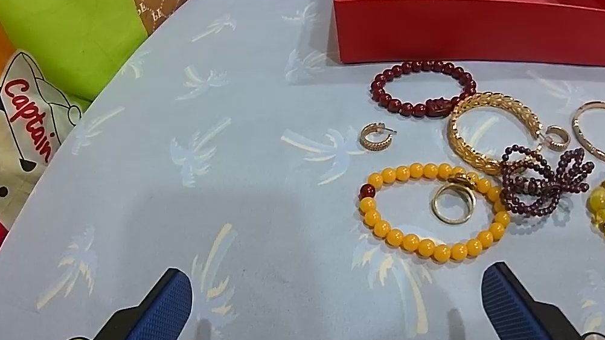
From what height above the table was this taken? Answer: The camera is at 14.5 cm.
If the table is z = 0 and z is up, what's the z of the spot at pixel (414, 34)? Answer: It's 2.4 cm up.
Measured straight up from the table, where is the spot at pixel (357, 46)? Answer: Its height is 1.6 cm.
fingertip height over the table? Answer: The tips are 2.5 cm up.
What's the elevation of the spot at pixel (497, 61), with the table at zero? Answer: It's 0.0 cm up.
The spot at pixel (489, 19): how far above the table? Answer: Its height is 3.7 cm.
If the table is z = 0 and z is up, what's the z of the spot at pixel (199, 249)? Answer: Its height is 0.0 cm.
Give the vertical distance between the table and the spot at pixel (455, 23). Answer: It's 3.3 cm up.
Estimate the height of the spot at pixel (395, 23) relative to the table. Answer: Its height is 3.3 cm.
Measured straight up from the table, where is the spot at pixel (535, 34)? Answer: It's 2.7 cm up.
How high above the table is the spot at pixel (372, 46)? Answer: It's 1.6 cm up.
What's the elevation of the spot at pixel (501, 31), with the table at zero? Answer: It's 2.8 cm up.
